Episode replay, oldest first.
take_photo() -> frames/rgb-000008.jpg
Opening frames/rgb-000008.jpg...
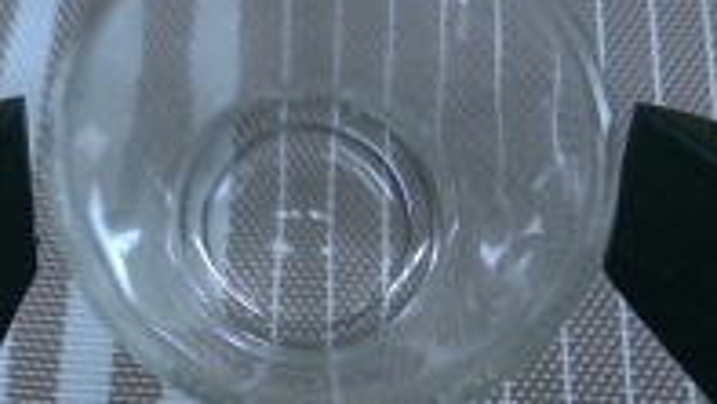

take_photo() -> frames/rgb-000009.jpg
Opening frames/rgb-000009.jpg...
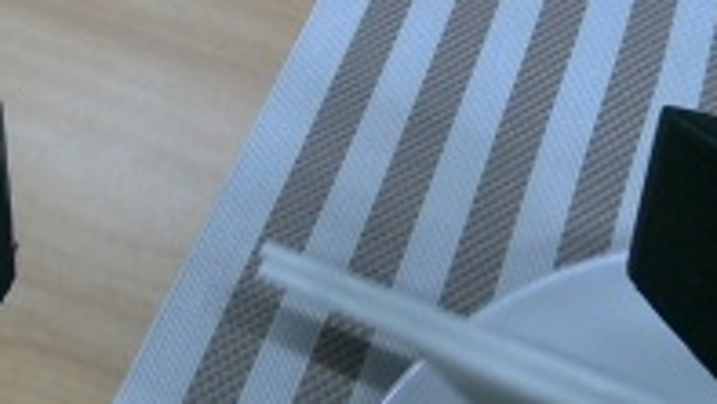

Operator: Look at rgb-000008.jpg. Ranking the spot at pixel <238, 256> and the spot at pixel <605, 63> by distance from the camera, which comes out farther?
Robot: The spot at pixel <605, 63> is further.
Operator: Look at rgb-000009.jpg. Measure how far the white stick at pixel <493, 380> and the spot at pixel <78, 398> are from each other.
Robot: It's about 9.1 cm.
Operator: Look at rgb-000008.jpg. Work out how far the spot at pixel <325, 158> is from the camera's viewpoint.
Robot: I'd say 16.5 cm.
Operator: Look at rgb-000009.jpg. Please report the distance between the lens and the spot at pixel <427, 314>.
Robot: Estimated at 17.0 cm.
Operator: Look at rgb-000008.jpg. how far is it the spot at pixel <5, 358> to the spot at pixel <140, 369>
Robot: Estimated: 3.0 cm.
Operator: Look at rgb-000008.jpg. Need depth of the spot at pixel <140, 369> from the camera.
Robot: That's 17.4 cm.
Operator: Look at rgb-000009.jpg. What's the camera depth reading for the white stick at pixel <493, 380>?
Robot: Looks like 17.0 cm.
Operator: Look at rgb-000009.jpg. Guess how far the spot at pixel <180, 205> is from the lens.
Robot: 20.0 cm, roughly.
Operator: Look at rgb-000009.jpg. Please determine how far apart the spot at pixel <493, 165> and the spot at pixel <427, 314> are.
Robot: I get 5.6 cm.
